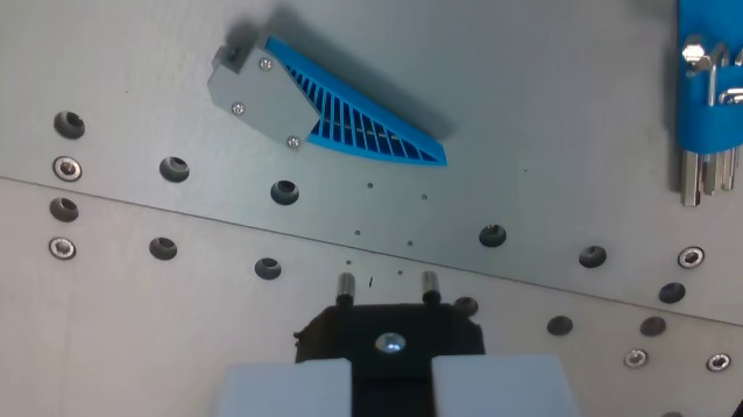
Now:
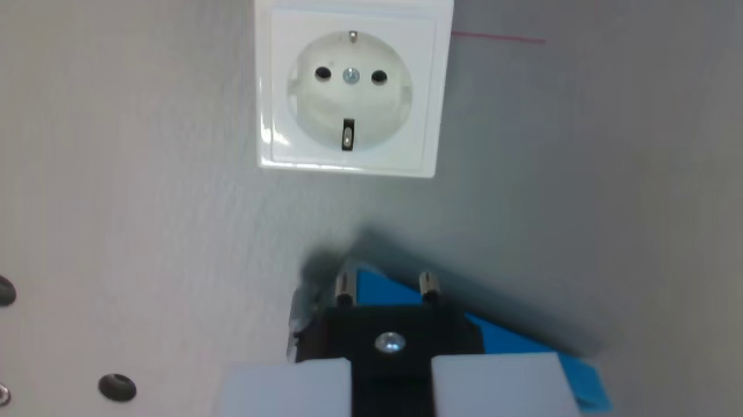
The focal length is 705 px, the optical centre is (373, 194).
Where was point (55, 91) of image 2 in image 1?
out of view
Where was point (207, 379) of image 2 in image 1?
[144, 125]
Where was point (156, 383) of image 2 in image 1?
[102, 124]
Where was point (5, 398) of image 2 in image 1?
out of view
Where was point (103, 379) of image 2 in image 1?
[56, 117]
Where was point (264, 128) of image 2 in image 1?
out of view
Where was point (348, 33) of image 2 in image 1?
out of view
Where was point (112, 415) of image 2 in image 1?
[63, 150]
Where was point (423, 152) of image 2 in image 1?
out of view
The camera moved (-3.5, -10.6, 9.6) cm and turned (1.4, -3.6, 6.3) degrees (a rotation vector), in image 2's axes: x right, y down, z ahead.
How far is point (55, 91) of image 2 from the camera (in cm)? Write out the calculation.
Match in image 1: out of view, so can't triangulate
Depth by eye ≈ 27.8 cm
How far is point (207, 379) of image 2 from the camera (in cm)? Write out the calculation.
Match in image 1: (144, 125)
Lens distortion: small
Corrected for the turn = (144, 125) rotated by (-1.4, 3.6, -6.3) degrees = (187, 166)
Shift in y = 166 − 379 = -213 px
Pixels from centre = 166 − 194 = -28 px
Depth = (focal length × move down − pixels from centre × move ahead) ÷ shift = (705 × (-10.6) − (-28) × 9.6) ÷ (-213) = (-7473 − (-268.8)) ÷ (-213) = -7204.2 ÷ (-213) = 33.8 cm
